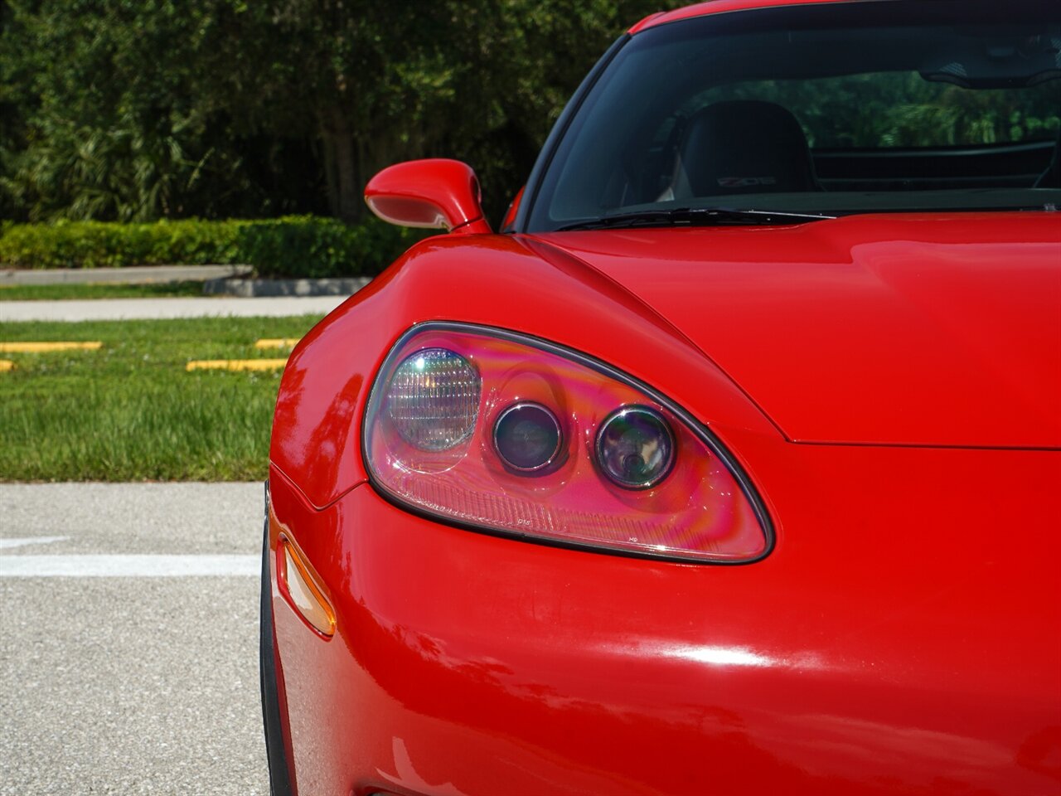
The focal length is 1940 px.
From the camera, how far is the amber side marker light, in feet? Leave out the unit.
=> 8.5
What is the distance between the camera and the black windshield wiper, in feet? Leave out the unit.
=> 10.4
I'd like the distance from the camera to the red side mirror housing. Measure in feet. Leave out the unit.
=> 11.8
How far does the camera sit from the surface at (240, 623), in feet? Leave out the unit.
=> 14.0
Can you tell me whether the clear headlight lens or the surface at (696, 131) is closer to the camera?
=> clear headlight lens
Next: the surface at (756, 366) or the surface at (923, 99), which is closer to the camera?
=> surface at (756, 366)
